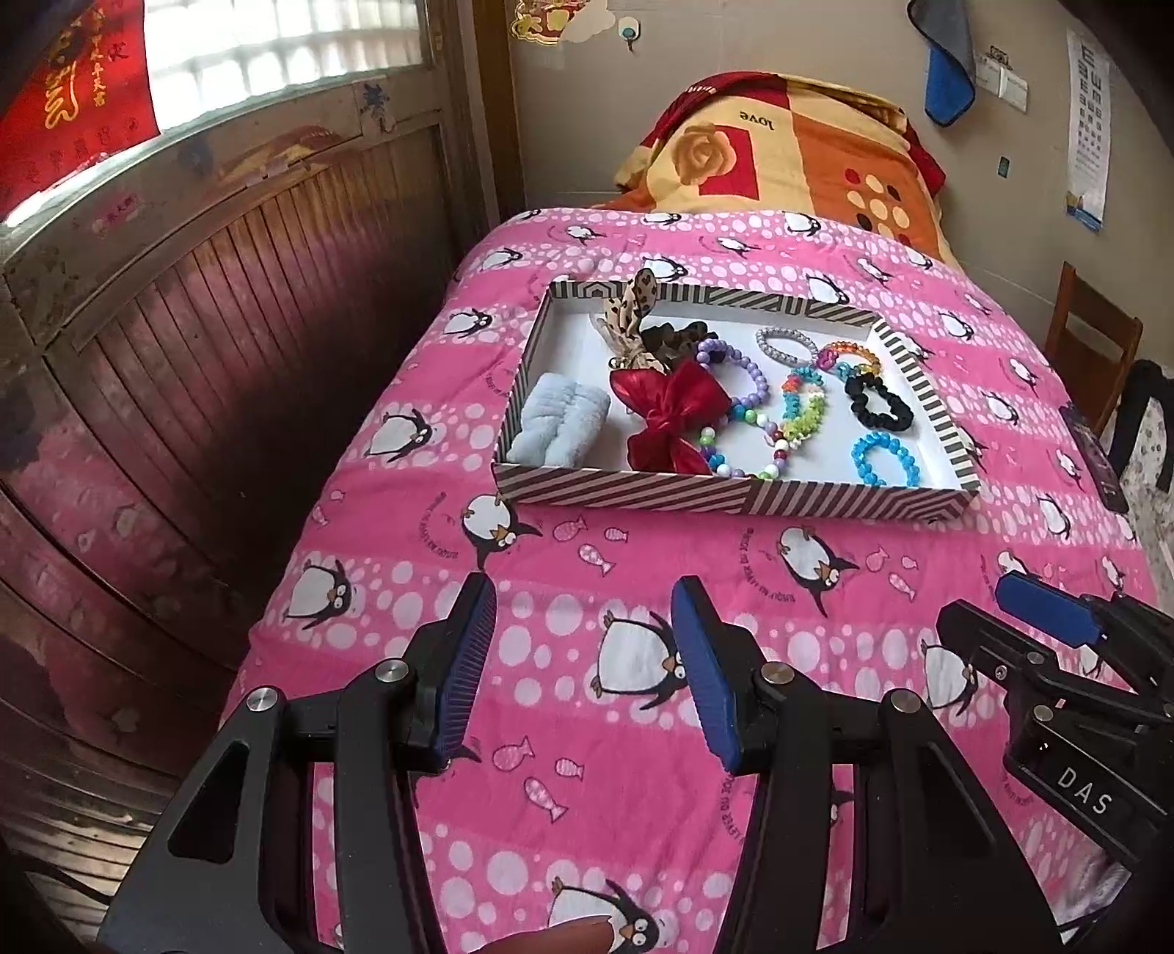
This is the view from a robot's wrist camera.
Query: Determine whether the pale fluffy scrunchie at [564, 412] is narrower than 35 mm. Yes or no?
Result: no
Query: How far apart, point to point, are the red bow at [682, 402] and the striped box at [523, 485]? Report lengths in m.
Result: 0.118 m
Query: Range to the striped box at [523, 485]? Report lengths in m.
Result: 0.259 m
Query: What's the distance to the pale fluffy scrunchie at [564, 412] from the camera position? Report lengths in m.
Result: 0.270 m
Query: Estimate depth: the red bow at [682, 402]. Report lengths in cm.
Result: 29.1 cm
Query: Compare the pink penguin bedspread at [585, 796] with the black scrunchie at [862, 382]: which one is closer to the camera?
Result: the pink penguin bedspread
